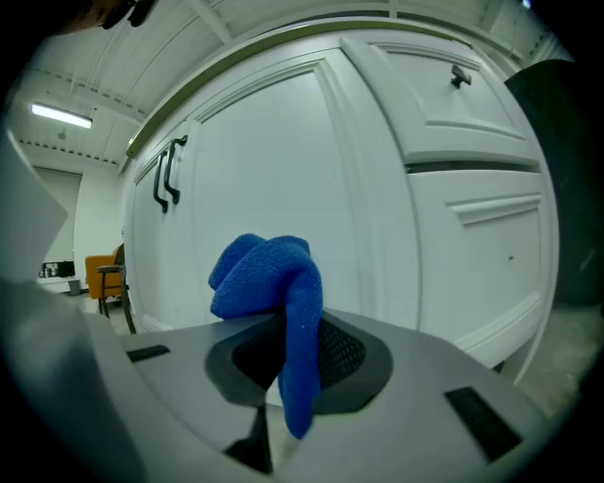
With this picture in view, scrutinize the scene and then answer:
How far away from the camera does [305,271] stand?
8.6 cm

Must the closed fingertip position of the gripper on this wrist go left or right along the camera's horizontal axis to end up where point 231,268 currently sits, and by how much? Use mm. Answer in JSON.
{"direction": "left", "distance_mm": 41}

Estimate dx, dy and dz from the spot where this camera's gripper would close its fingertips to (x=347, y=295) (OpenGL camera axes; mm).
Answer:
(46, 4, -7)

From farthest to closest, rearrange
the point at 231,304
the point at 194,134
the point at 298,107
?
the point at 194,134 > the point at 298,107 > the point at 231,304

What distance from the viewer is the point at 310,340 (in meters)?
0.08

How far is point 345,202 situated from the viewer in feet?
0.38

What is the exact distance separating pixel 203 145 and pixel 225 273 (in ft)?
0.65

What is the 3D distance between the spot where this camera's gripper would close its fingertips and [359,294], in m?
0.06

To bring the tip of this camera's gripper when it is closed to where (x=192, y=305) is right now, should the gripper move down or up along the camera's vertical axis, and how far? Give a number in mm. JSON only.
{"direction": "down", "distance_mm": 42}

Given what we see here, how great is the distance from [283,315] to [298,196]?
96 millimetres

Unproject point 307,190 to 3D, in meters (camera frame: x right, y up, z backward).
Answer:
(0.005, 0.043, -0.123)

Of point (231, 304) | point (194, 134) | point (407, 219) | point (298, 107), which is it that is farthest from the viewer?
point (194, 134)

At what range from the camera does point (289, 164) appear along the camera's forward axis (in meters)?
0.13

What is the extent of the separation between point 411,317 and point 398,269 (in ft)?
0.16

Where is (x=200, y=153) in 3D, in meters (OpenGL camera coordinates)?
(-0.147, 0.124, -0.164)

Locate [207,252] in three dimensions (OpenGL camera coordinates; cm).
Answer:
(-11.3, -1.7, -15.2)

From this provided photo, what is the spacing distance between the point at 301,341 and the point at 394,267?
0.300 feet

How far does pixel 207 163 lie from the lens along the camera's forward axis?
15.8cm

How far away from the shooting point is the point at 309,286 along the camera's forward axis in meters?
0.09

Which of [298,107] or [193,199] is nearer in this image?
[298,107]

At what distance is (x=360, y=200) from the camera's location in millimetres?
111

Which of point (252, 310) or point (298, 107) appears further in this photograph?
point (298, 107)

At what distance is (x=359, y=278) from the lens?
11.2 cm

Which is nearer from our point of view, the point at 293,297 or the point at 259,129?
the point at 293,297

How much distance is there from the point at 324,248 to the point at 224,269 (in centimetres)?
7.9

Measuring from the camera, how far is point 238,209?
14.1 cm

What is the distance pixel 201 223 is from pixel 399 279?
220 millimetres
